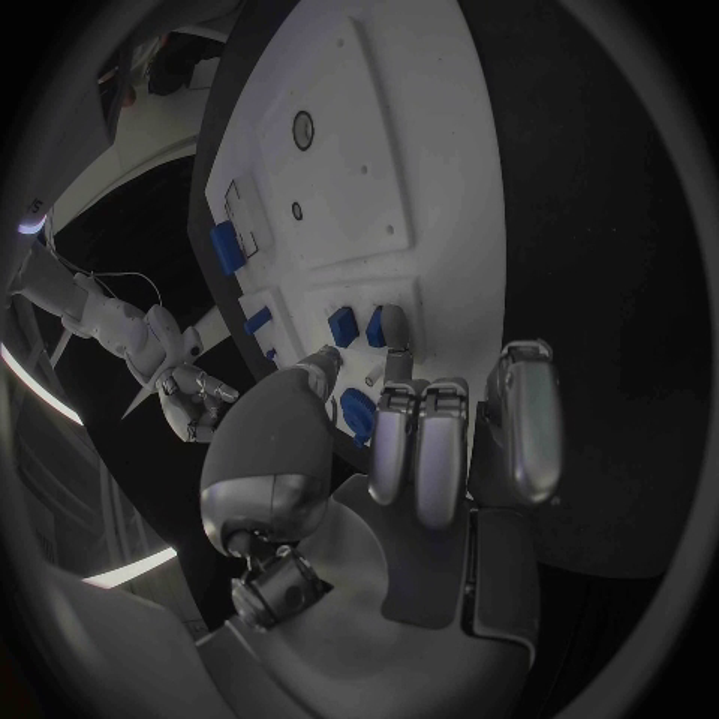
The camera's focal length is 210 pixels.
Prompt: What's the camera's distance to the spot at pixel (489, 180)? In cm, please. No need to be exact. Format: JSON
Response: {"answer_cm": 6}

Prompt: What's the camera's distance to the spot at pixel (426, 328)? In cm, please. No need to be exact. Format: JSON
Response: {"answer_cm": 13}

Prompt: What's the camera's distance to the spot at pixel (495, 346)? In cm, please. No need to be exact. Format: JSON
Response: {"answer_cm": 10}

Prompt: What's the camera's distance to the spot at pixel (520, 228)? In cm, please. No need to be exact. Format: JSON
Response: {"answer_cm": 7}

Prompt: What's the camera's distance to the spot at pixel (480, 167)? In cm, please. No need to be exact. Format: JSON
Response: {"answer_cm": 6}

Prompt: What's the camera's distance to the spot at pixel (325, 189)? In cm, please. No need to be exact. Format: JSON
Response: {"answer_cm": 11}

